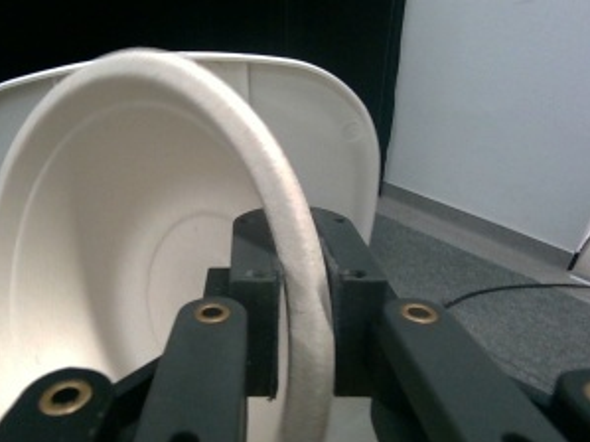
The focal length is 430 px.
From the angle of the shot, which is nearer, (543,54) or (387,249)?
(543,54)

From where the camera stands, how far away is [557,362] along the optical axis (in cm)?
123.9

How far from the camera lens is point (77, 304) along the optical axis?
17.7 centimetres

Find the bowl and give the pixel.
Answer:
(119, 281)

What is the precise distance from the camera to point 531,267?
1575 millimetres

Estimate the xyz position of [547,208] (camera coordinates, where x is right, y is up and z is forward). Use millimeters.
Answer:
(847, 43, 1533)

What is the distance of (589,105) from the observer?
4.352 feet

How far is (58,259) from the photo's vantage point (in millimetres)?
175

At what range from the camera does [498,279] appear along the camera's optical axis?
1.527 m

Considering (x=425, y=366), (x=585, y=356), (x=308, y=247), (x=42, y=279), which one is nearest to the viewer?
(x=425, y=366)

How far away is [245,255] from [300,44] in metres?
1.229

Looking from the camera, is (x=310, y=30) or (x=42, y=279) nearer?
(x=42, y=279)

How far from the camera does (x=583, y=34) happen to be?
1262 millimetres

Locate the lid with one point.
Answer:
(338, 111)

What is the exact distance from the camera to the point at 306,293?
8.0 centimetres

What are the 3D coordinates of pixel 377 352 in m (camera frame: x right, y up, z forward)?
(0.014, -0.022, 0.075)

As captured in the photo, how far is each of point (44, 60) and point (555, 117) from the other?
1437 mm

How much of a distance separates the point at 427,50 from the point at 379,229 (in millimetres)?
684
